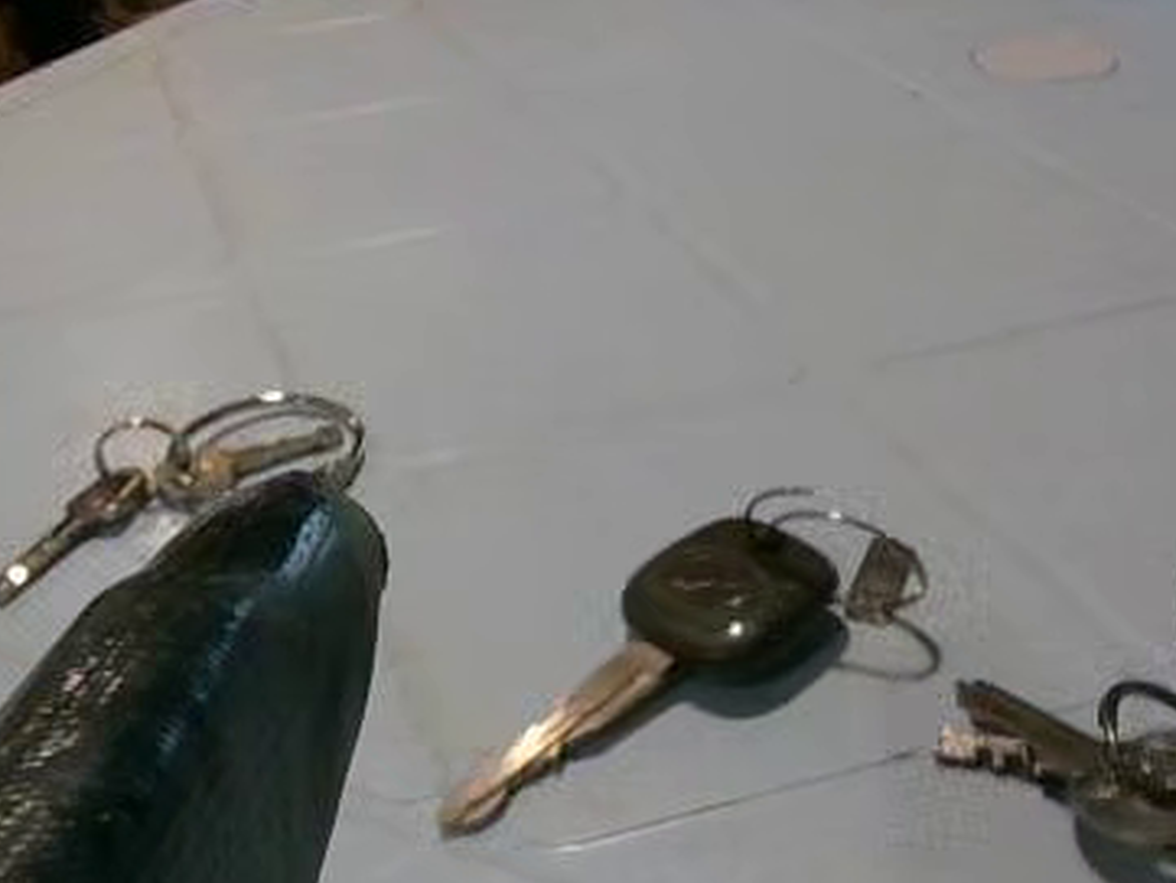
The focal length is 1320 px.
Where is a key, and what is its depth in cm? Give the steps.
Position in the image: (109, 503)
Opposite edges: (6, 604), (139, 471)
Size in the image = √((139 - 6)² + (604 - 471)²) = 188 px
True size ≈ 3.8 cm
Distance = focal length · true size / size in the image = 1320 · 3.8 / 188 = 26.7 cm
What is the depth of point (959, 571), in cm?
23.3
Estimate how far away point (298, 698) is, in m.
0.081
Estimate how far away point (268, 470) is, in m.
0.271
